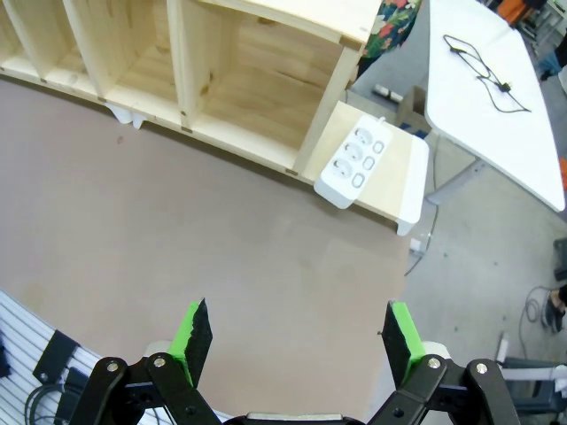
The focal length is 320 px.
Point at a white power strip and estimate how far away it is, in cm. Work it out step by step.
Pixel: (341, 181)
Edge pixels: (338, 148), (373, 171)
Span in the image = √((373 - 338)² + (171 - 148)²) = 42 px
Actual span ≈ 6.9 cm
Depth = focal length · actual span / span in the image = 320 · 6.9 / 42 = 52.6 cm
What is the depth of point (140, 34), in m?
0.498
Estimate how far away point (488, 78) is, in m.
0.895
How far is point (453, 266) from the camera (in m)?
1.618
